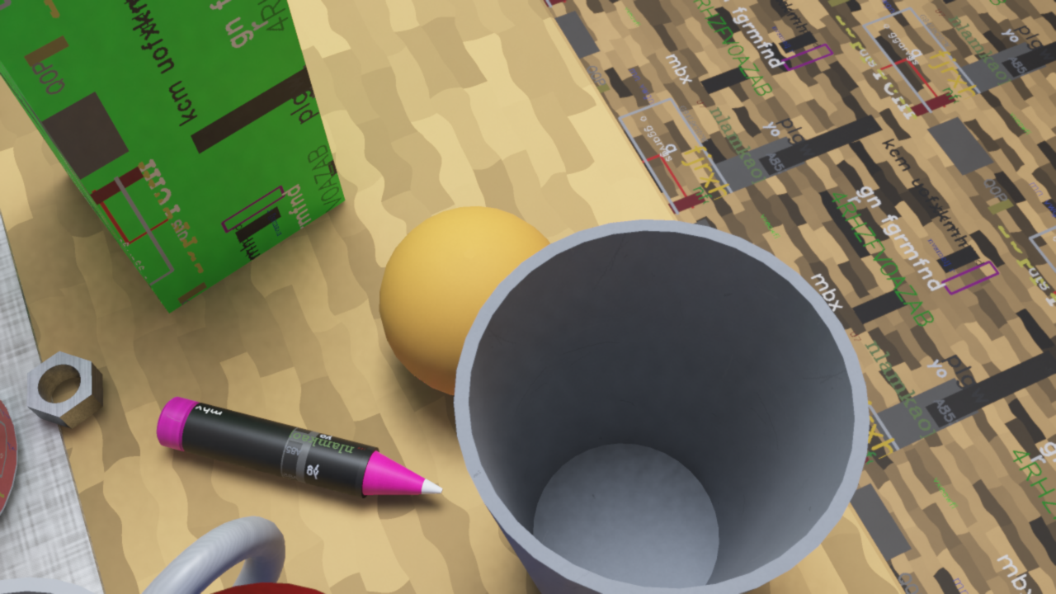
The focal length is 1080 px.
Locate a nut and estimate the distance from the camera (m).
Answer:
[55,375], 0.337 m

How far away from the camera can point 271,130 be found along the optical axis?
0.321 metres

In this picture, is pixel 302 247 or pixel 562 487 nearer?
pixel 562 487

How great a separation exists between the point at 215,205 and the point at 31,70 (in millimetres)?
85

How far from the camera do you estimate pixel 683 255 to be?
0.249 meters

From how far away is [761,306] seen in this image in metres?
0.249

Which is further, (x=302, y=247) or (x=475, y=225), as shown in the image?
(x=302, y=247)

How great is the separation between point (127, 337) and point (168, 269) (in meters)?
0.031

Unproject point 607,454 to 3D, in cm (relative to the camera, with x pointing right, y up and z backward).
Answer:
(2.4, -4.8, -32.6)

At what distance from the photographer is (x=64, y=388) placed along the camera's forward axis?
0.342 meters

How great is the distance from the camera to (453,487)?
326mm

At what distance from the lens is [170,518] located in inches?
12.70

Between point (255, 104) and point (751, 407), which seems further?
point (255, 104)

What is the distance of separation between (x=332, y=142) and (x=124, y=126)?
11.0 cm

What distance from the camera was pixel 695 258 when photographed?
9.81 inches

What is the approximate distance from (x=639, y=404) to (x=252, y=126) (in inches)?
5.42

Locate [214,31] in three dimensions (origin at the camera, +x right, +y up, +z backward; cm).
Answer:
(-8.0, 6.8, -27.9)

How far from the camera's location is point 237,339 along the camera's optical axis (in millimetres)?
350
